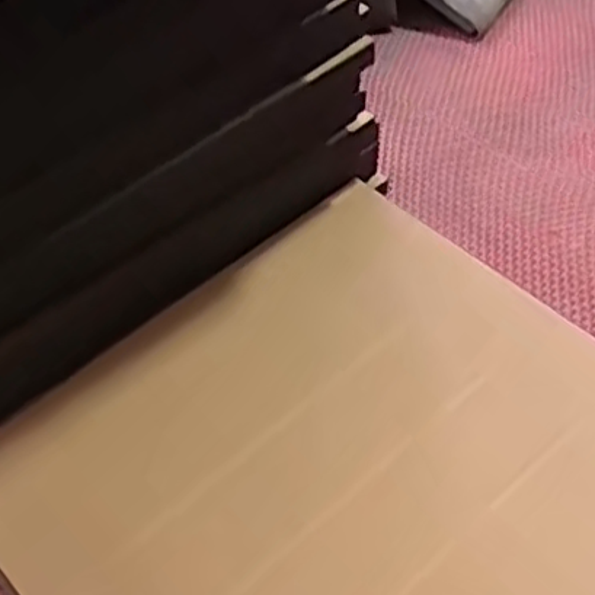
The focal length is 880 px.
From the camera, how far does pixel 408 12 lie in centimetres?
71.3

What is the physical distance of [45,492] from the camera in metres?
0.331

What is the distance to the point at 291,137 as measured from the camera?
37.9 centimetres

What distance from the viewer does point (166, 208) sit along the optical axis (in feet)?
1.139

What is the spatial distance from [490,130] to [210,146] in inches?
12.28

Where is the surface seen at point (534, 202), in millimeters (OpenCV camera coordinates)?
(148, -59, 564)

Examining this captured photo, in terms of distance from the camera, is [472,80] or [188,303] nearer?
[188,303]

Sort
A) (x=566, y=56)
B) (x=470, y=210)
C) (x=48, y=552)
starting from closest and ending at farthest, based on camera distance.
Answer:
(x=48, y=552) < (x=470, y=210) < (x=566, y=56)

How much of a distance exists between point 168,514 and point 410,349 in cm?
12.5

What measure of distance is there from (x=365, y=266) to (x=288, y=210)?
4.6 cm

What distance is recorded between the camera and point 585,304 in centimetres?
52.1

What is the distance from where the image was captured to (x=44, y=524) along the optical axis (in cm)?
32.3

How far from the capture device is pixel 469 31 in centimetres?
67.3

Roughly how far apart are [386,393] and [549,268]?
0.206m

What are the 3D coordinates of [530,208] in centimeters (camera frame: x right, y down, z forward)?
(14.5, -5.5, 56.1)

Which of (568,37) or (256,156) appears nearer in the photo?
(256,156)

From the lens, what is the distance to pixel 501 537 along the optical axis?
32.9 cm

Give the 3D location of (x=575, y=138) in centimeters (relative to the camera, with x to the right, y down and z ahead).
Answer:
(18.6, -10.7, 60.7)

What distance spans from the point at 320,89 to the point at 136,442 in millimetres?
165

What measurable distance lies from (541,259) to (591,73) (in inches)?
7.77

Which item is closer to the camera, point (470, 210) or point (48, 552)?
point (48, 552)

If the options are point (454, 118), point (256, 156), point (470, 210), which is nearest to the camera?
point (256, 156)

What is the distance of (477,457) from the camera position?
1.143 feet
